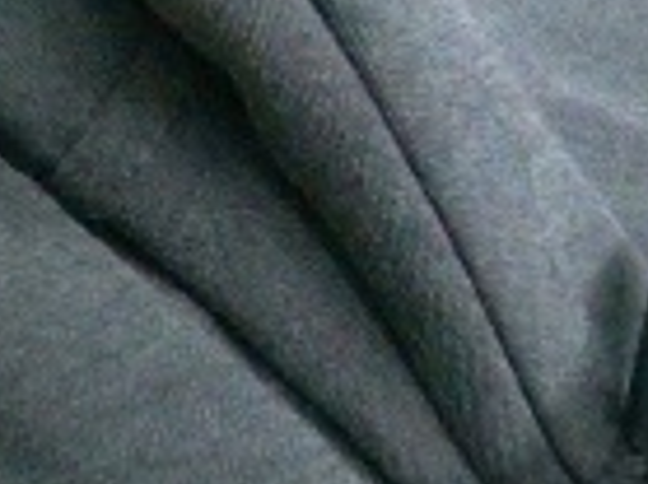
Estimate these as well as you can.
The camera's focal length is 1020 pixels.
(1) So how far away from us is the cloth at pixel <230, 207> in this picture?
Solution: 9.6 centimetres
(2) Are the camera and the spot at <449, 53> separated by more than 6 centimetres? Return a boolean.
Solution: true
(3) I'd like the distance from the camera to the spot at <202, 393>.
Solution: 9.1 centimetres
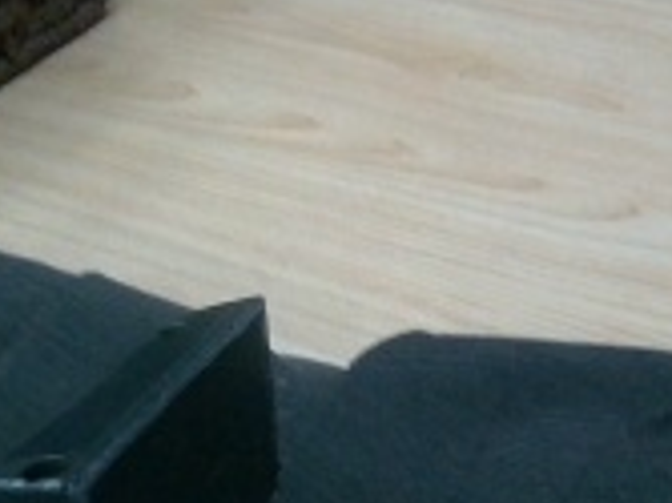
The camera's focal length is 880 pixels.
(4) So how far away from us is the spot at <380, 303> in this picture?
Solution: 24.9 centimetres
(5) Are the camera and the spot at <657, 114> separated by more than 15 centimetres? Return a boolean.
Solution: true
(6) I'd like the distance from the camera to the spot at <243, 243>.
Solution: 27.3 centimetres
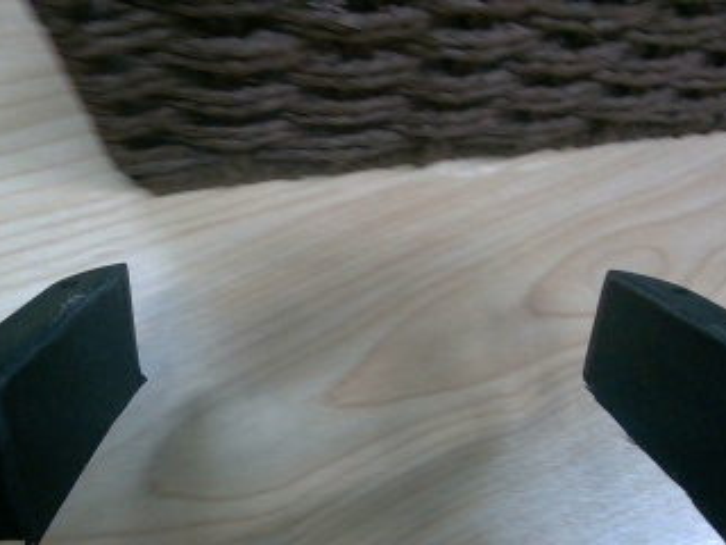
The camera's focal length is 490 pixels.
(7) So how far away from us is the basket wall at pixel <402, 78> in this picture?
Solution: 11.6 centimetres
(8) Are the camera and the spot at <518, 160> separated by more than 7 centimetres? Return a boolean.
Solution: true
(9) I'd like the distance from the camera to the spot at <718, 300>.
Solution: 13.9 centimetres
